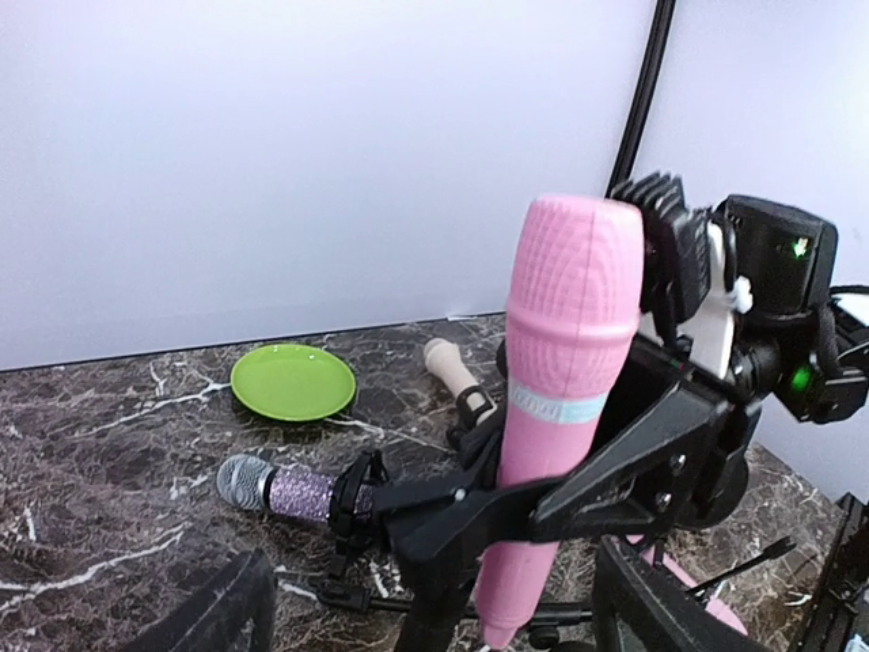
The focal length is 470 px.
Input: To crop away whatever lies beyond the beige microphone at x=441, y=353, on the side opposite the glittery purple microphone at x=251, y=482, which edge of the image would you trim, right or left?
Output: Right.
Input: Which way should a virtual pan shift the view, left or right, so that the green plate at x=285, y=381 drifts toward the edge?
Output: Right.
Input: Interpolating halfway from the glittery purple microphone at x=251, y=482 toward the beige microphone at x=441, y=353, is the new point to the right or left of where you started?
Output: Right.
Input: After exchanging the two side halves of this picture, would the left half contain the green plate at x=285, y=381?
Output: No.
